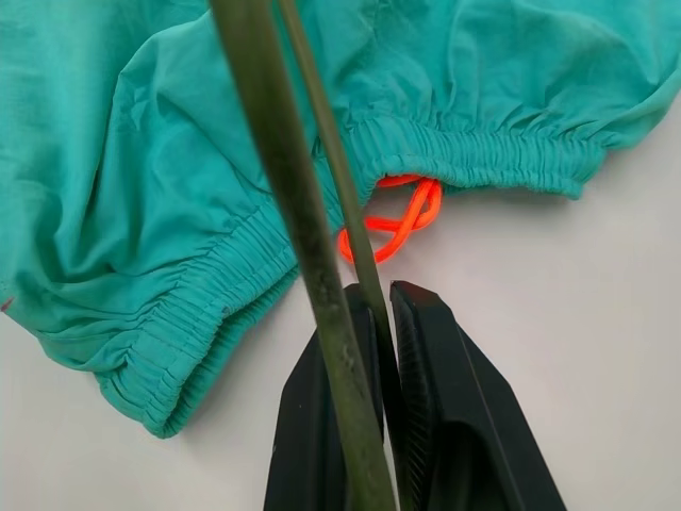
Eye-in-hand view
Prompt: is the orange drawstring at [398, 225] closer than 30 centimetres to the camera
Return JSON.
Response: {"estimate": true}

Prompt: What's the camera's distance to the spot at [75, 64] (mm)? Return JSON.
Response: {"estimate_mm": 139}

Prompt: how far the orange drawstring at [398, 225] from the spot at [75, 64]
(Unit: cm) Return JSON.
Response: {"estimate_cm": 12.1}

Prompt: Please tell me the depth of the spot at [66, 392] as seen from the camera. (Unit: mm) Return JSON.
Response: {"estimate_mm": 145}

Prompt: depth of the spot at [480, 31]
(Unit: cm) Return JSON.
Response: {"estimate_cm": 14.6}

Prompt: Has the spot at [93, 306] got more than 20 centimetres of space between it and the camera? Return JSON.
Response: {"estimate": false}

